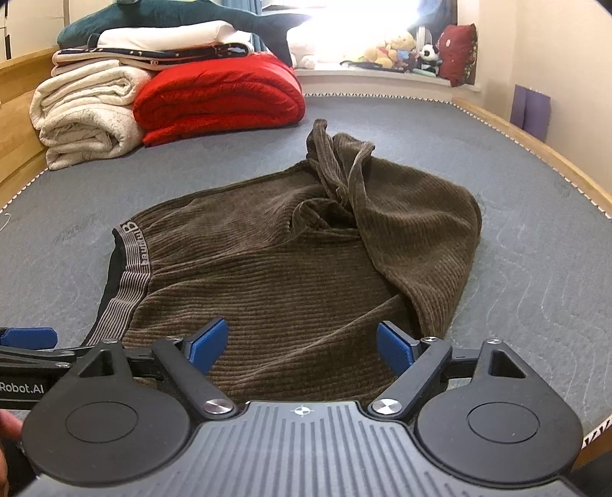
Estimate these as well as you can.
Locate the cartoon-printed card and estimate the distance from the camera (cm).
I can't tell, because I don't see any cartoon-printed card.
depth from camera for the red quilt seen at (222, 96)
74.9 centimetres
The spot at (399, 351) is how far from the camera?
10.4 centimetres
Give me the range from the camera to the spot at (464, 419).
4.8 centimetres
